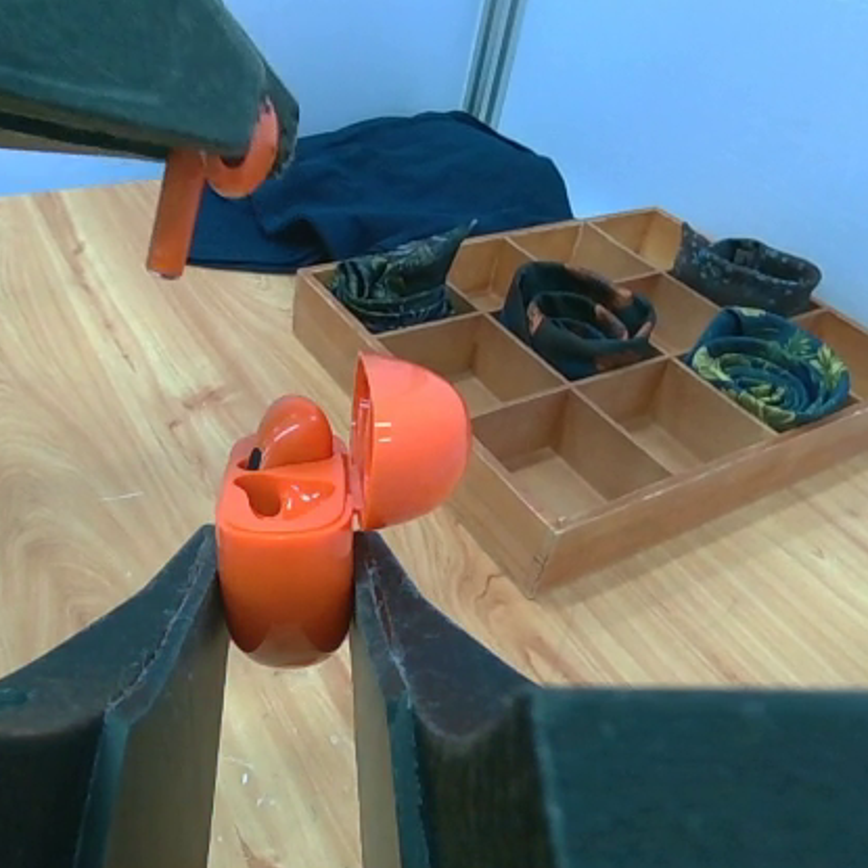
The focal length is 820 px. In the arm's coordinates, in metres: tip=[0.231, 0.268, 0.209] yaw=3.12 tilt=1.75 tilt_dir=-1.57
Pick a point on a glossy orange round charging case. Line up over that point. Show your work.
Glossy orange round charging case: at (298, 490)
Spot straight below the gripper: (291, 549)
Gap right in the image ≈ -0.001 m
Gap up in the image ≈ -0.012 m (measured parallel to the ground, though from here the point appears above the landing spot)
Image right, in the arm's axes = (cos(yaw), sin(yaw)) = (cos(3.12), sin(3.12)) = (-1.000, 0.022)
Image up, in the arm's axes = (-sin(yaw), cos(yaw)) = (-0.022, -1.000)
Move = gap right × image right + gap up × image up = -0.001 × (-1.000, 0.022) + (-0.012) × (-0.022, -1.000) = (0.001, 0.012) m
New position = tip + move = (0.231, 0.268) + (0.001, 0.012) = (0.232, 0.280) m
Length of the move = √(0.001² + 0.012²) = 0.012 m
Lined up before moving (within 0.02 m)? 0.012 < 0.02, so yes
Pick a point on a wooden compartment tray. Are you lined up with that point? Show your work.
Wooden compartment tray: at (590, 469)
Spot straight below the gripper: (291, 549)
Gap right in the image ≈ 0.183 m
Gap up in the image ≈ 0.251 m
Image right, in the arm's axes = (cos(yaw), sin(yaw)) = (cos(3.12), sin(3.12)) = (-1.000, 0.022)
Image up, in the arm's axes = (-sin(yaw), cos(yaw)) = (-0.022, -1.000)
Move = gap right × image right + gap up × image up = 0.183 × (-1.000, 0.022) + 0.251 × (-0.022, -1.000) = (-0.189, -0.247) m
New position = tip + move = (0.231, 0.268) + (-0.189, -0.247) = (0.042, 0.021) m
Length of the move = √((-0.189)² + (-0.247)²) = 0.311 m
Lined up (within 0.02 m)? 0.311 ≥ 0.02, so no
